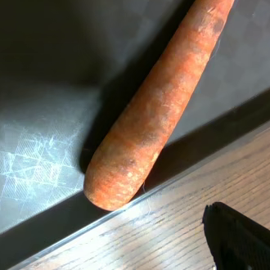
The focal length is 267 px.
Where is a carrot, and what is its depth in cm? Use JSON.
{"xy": [162, 107], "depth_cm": 12.3}
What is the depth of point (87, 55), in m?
0.13
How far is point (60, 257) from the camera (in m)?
0.17
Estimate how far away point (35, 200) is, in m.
0.15
